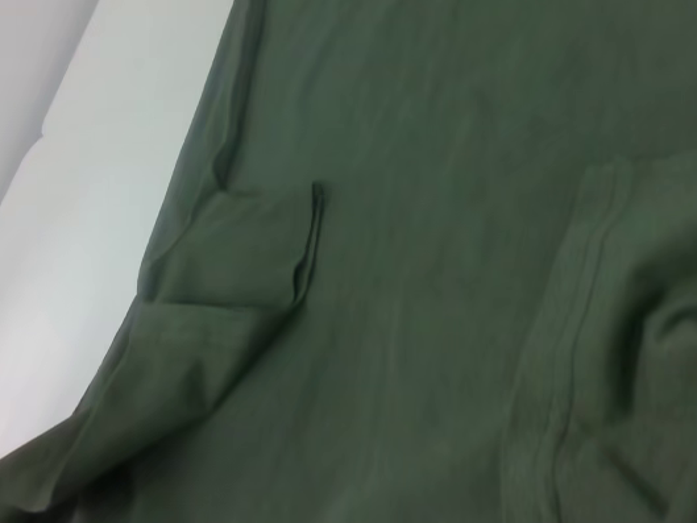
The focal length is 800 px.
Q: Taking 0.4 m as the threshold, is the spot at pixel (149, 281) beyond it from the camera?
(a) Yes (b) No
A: a
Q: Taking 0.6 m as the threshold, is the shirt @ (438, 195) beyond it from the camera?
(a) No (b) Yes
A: a
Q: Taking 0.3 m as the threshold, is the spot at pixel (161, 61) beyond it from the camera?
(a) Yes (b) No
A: a
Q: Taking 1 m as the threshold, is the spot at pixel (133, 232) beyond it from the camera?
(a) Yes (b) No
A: b
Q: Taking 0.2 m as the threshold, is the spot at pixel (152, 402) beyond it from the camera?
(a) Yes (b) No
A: a
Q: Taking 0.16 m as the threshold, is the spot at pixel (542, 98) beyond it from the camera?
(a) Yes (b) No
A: a
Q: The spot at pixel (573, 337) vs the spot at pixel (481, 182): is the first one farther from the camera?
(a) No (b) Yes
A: a
